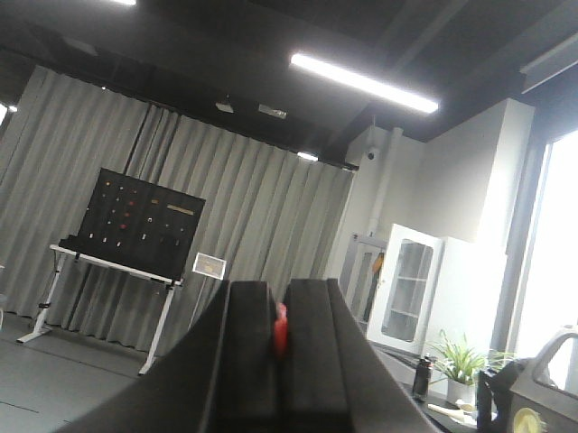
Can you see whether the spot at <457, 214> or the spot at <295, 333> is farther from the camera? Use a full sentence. Of the pair the spot at <457, 214> and the spot at <295, 333>, the one farther out is the spot at <457, 214>.
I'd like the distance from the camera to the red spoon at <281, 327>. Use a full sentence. The red spoon at <281, 327> appears at a camera distance of 10 centimeters.
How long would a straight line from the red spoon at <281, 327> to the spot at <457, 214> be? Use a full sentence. The red spoon at <281, 327> and the spot at <457, 214> are 389 centimeters apart.
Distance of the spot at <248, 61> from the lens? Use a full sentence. The spot at <248, 61> sits 375 centimeters from the camera.
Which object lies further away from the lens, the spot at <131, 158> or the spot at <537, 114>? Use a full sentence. Comparing how far the spot at <131, 158> and the spot at <537, 114> are from the camera, the farther is the spot at <131, 158>.
